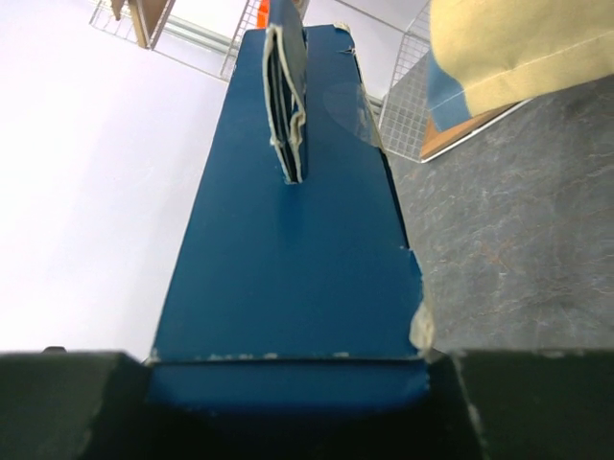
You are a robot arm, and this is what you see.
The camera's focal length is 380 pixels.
Which object has the greater depth, the spot at (546, 67) or the spot at (141, 292)?

spot at (141, 292)

Is the spot at (227, 43) nearer to the point the photo was taken from than the spot at (331, 152)? Return a boolean.

False

How far is the spot at (75, 57) from me, looking through this camera? [centimeters] Round it. Number only.

81

What's the 3D distance the spot at (18, 30) to the spot at (218, 250)? [centimeters] Round it. Number only.

102

Estimate the real-world distance between the spot at (331, 152) and the spot at (546, 67). [centimeters] Round it. Number only.

17

Calculate the distance from the spot at (141, 292) to the spot at (227, 43). [centimeters] Round it. Number only.

59

camera to the spot at (18, 30) distance pls
[centimeters] Round it. Number only.

79

What's the depth to the spot at (218, 250)? [centimeters] Round it. Number only.

8

